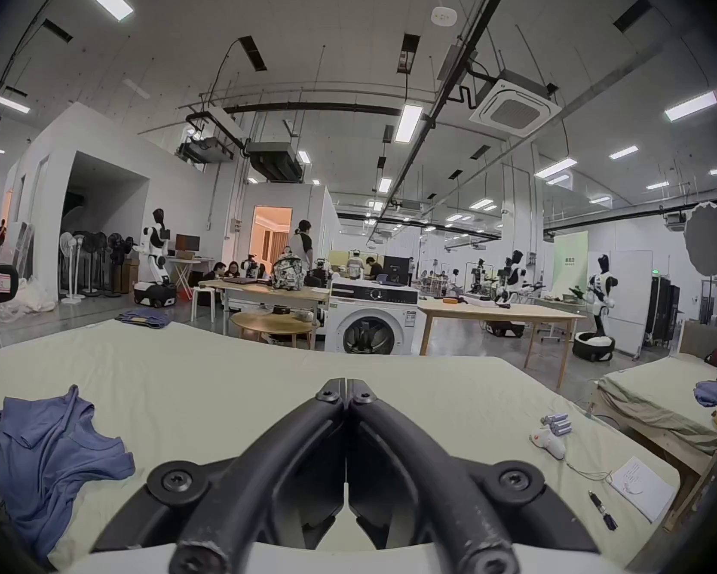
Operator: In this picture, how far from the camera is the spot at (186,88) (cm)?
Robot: 380.4
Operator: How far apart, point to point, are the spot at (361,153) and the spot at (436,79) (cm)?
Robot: 448.6
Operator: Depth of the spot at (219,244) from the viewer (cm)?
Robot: 553.6
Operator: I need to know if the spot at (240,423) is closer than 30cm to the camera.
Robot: no
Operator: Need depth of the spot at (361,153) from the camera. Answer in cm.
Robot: 796.0
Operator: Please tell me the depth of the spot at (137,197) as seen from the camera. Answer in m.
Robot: 3.411
